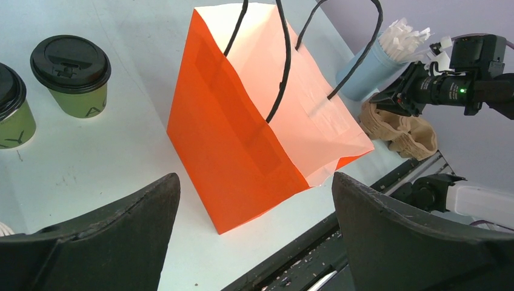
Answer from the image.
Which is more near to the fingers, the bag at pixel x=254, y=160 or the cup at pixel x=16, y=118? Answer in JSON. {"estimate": "bag"}
